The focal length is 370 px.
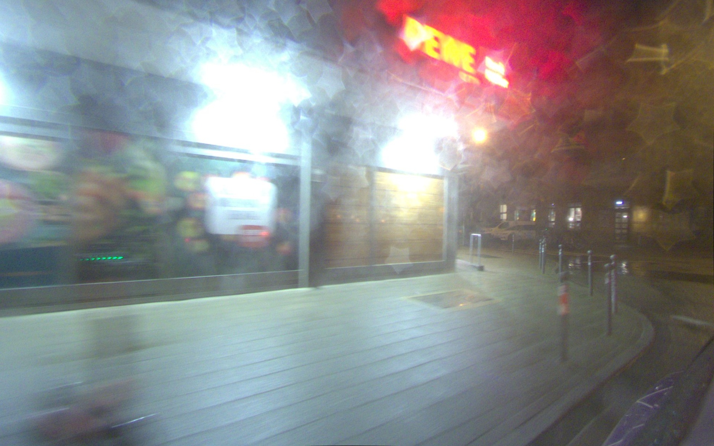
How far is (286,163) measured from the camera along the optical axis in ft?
22.7

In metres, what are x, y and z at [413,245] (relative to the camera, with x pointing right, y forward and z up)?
(1.48, 8.90, -0.62)

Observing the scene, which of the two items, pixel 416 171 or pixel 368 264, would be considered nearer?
pixel 368 264

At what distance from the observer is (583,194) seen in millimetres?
31991

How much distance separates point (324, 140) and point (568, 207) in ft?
109

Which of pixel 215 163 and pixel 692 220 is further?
pixel 692 220

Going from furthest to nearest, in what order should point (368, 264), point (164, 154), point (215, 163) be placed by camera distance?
1. point (368, 264)
2. point (215, 163)
3. point (164, 154)

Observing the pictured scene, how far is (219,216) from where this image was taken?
6.28 m

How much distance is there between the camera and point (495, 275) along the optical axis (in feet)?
30.6

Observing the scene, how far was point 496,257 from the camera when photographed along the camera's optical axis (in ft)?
46.6

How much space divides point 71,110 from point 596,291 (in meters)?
9.75

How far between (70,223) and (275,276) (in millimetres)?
3136

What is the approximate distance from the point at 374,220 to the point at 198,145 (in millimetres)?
3870

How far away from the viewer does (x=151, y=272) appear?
18.6ft

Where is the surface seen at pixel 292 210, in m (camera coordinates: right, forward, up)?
(-1.15, 7.03, 0.15)

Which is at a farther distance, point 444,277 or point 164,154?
point 444,277

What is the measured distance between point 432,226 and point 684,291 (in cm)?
567

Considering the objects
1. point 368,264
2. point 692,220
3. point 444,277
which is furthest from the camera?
point 692,220

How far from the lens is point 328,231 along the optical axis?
7468 millimetres

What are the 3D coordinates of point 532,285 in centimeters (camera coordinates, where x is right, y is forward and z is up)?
(400, 817, -143)

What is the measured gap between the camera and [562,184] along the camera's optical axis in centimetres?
3447

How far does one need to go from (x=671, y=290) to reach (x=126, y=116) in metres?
11.3

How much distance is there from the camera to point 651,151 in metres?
28.3
